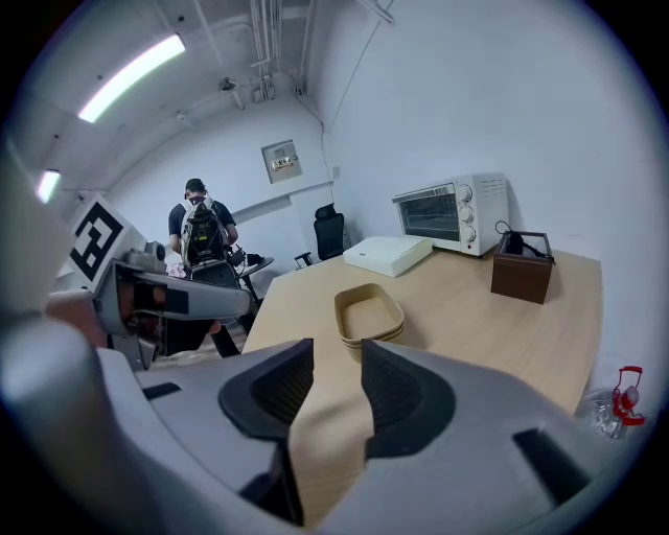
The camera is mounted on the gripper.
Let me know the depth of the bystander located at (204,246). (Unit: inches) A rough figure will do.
9 inches
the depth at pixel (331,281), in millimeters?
626 millimeters
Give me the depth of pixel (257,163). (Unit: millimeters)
1922 millimeters
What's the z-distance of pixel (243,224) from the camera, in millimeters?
2111 millimeters
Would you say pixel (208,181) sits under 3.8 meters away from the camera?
yes
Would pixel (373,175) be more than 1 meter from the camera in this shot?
yes
